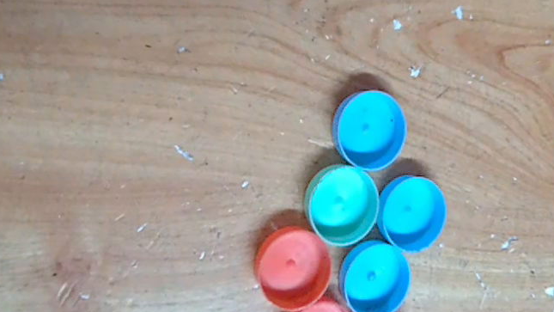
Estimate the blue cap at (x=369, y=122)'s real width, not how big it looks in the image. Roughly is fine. It measures about 3cm.
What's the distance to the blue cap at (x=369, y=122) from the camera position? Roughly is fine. About 21cm.
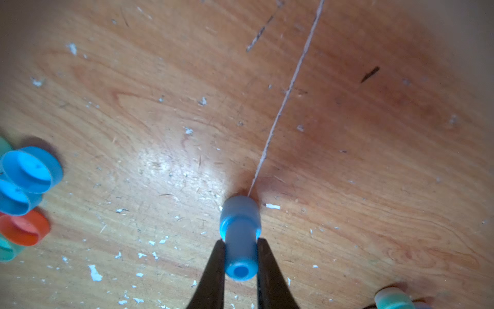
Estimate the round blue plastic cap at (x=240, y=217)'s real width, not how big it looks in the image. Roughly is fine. It measures about 2cm.
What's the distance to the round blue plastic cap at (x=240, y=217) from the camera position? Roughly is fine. About 10cm.
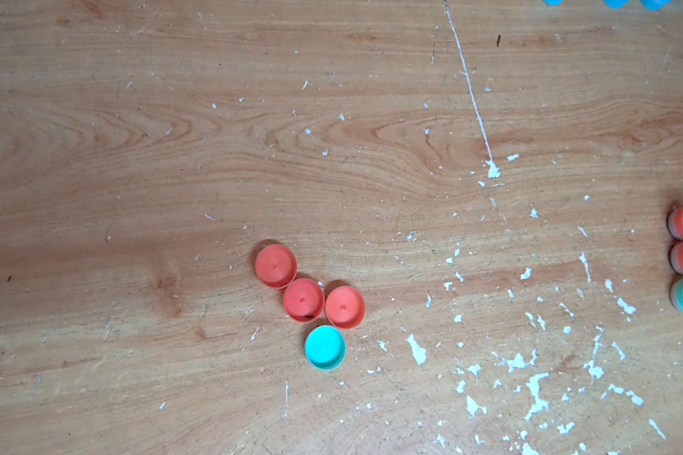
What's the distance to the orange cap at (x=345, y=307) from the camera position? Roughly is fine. About 25cm.
